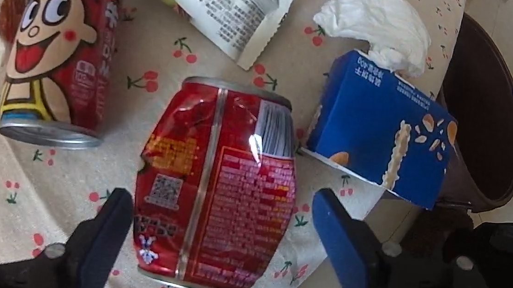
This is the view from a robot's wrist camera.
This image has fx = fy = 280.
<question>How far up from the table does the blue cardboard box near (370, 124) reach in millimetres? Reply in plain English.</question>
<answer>It stands 33 millimeters high.</answer>
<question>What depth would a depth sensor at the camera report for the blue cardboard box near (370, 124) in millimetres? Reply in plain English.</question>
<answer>125 millimeters or so.</answer>
